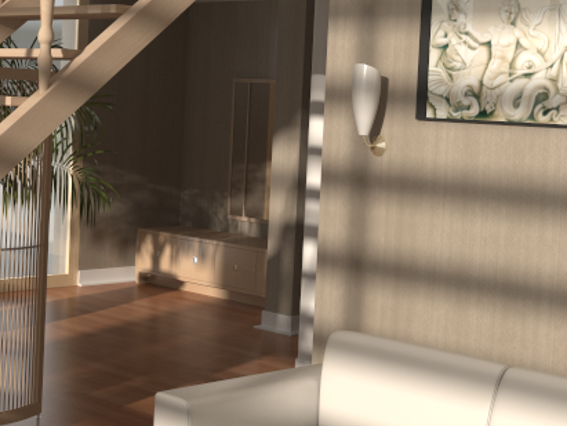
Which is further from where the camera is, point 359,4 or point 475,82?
point 359,4

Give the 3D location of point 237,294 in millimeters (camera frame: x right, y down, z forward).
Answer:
(-352, 623, 9457)

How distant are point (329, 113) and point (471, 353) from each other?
1130mm

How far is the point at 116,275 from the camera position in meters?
10.1

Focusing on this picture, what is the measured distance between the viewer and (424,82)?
4.61m

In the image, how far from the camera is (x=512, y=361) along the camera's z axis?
442 centimetres

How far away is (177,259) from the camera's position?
9776mm

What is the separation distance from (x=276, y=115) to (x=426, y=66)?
12.2 ft

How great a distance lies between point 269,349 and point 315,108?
1.77 meters

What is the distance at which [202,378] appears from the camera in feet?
22.4

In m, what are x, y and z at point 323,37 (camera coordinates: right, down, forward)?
(0.22, -0.96, 6.65)

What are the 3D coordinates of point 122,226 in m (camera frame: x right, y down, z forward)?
(-1.34, 0.11, 10.14)

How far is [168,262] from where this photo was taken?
388 inches

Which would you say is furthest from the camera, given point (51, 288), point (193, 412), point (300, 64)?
point (51, 288)

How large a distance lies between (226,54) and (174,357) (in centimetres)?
355

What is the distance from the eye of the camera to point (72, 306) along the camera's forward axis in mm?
8874

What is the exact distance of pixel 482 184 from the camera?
448 centimetres

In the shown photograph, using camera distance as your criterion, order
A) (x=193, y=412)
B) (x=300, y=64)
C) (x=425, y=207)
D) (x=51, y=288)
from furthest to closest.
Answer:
(x=51, y=288)
(x=300, y=64)
(x=425, y=207)
(x=193, y=412)

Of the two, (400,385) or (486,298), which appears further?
(486,298)

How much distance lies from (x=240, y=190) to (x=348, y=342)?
5.74 m

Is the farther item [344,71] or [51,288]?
[51,288]

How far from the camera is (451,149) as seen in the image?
15.0 feet

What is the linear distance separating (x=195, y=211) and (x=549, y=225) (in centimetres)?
639
